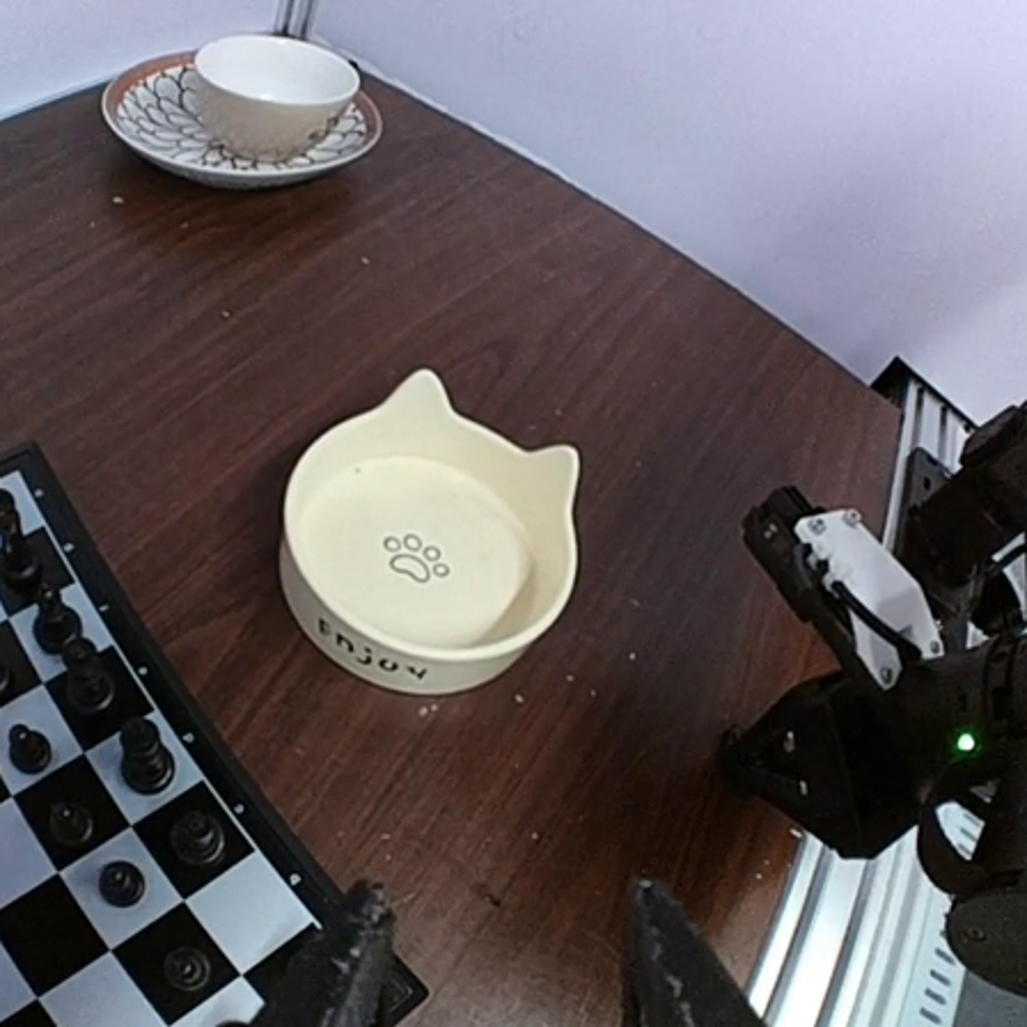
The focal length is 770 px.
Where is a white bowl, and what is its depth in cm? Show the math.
Position in the image: (427, 562)
Edges: (294, 470), (560, 614)
Size in the image = sqrt((560 - 294)^2 + (614 - 470)^2) = 302 px
Real size ≈ 12.6 cm
Distance from the camera = focal length * real size / size in the image = 770 * 12.6 / 302 = 32.1 cm
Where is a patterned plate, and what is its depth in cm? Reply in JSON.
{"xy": [147, 102], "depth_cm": 47.9}
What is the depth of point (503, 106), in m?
0.680
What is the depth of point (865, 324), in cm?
64.0
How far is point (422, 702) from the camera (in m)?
0.314
